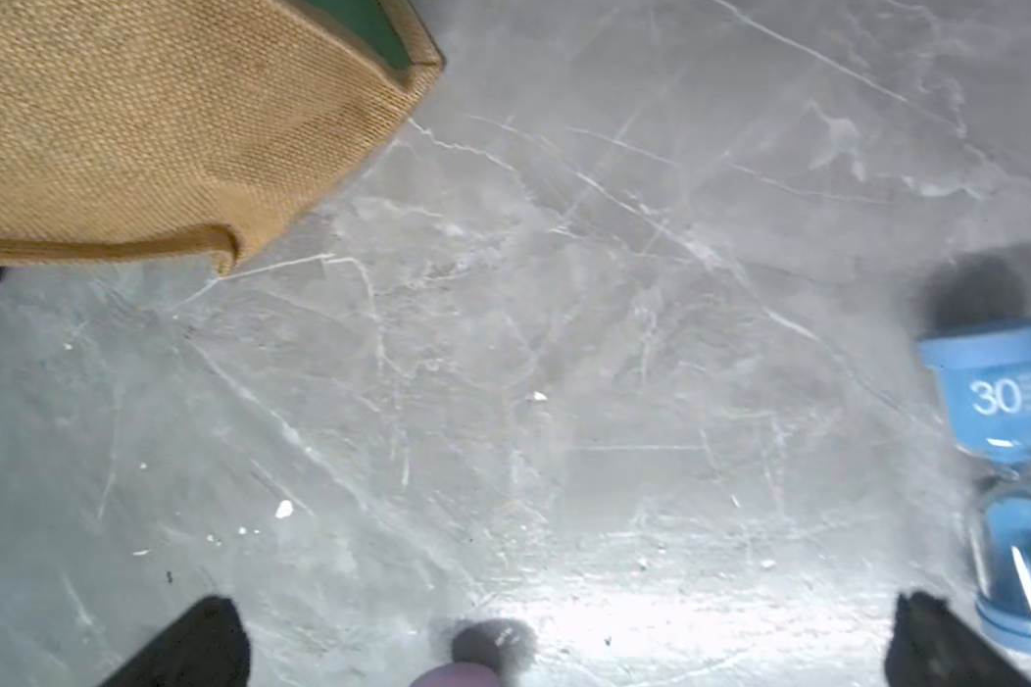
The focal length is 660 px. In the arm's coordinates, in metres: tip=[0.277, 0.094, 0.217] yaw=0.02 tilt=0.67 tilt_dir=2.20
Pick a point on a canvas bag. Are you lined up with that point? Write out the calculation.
Canvas bag: pixel (30, 21)
Where the gripper would land, going straight down: (745, 417)
Gap right in the picture ~ -0.200 m
Gap up in the picture ~ 0.129 m
Picture right, in the arm's axes = (cos(yaw), sin(yaw)) = (cos(0.02), sin(0.02)) = (1.000, 0.020)
Picture up, in the arm's axes = (-sin(yaw), cos(yaw)) = (-0.020, 1.000)
Move = gap right * picture right + gap up * picture up = -0.200 * (1.000, 0.020) + 0.129 * (-0.020, 1.000) = (-0.203, 0.125) m
Goal = tip + move = (0.277, 0.094) + (-0.203, 0.125) = (0.074, 0.219) m
Length of the move = sqrt((-0.203)**2 + 0.125**2) = 0.238 m
Lined up (within 0.02 m)? 0.238 >= 0.02, so no
